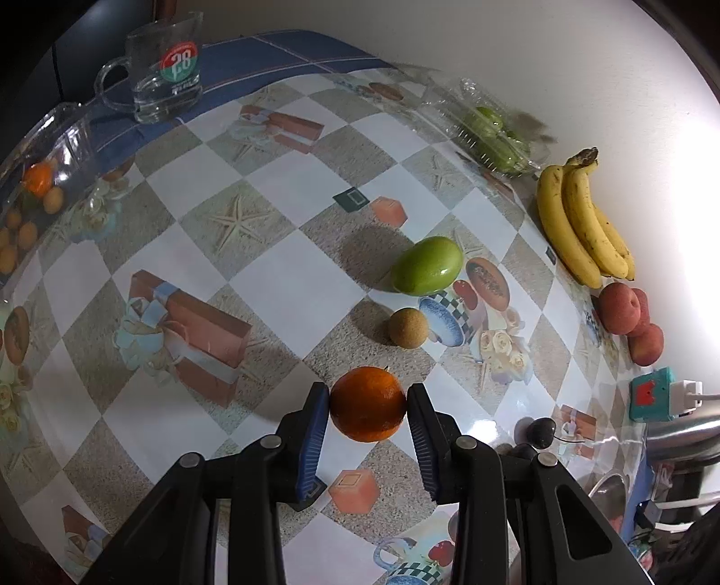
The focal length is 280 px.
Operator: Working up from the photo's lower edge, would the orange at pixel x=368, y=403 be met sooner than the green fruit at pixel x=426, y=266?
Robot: yes
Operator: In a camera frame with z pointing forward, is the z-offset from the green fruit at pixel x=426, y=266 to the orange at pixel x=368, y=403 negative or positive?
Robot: negative
